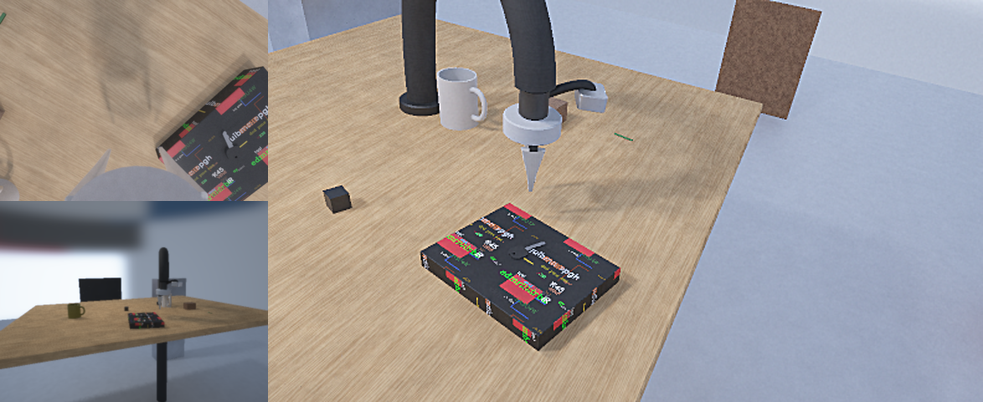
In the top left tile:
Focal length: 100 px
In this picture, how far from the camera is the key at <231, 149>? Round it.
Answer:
Roughly 0.15 meters.
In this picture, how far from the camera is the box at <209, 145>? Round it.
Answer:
Roughly 0.15 meters.
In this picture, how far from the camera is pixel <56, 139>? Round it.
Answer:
Roughly 0.18 meters.
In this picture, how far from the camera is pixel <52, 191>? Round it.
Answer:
Roughly 0.19 meters.
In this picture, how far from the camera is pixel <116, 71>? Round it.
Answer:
Roughly 0.17 meters.
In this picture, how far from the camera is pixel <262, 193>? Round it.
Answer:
Roughly 0.19 meters.
